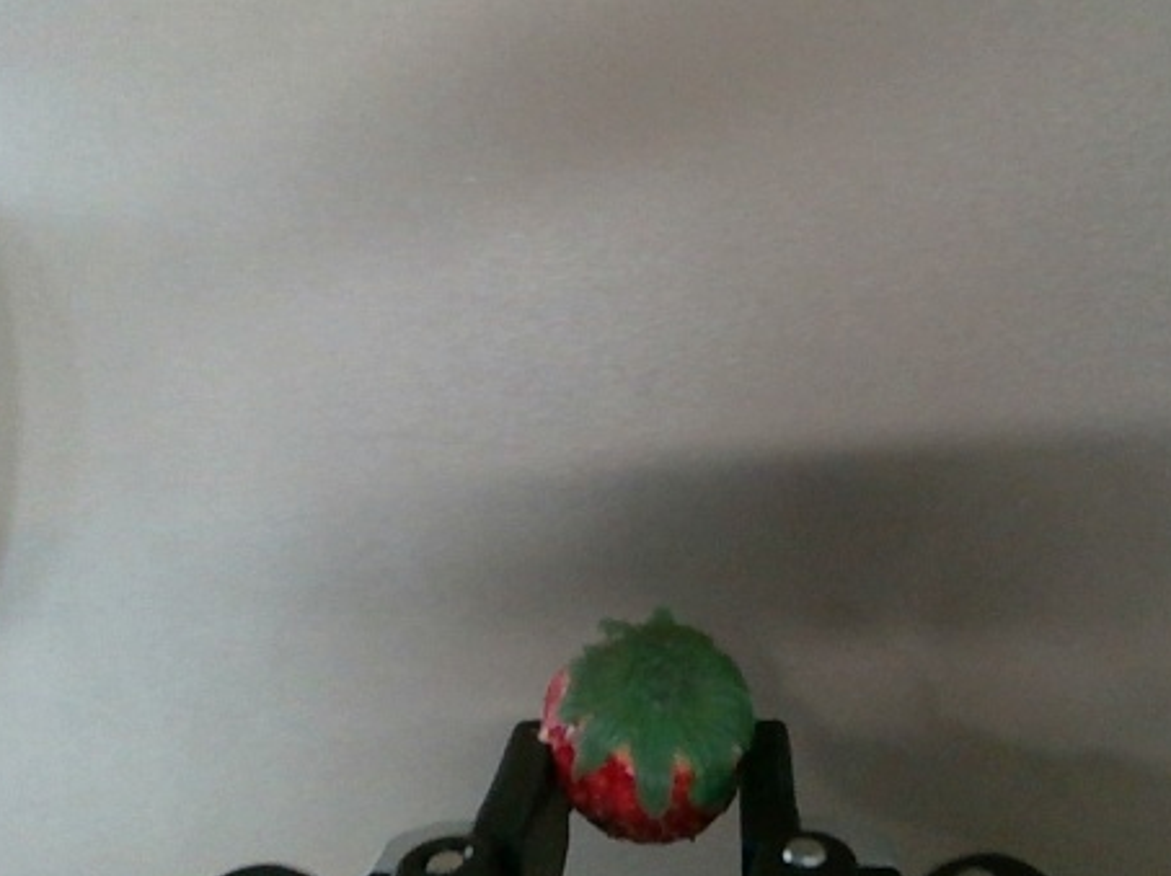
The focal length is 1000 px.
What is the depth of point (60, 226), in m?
0.296
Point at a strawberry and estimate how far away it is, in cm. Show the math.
Location: (642, 724)
Edges: (579, 809), (723, 650)
Size in the image = √((723 − 579)² + (809 − 650)²) = 215 px
Real size ≈ 3.1 cm
Distance = focal length × real size ÷ size in the image = 1000 × 3.1 ÷ 215 = 14.4 cm
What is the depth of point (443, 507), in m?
0.220
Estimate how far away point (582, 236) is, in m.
0.196
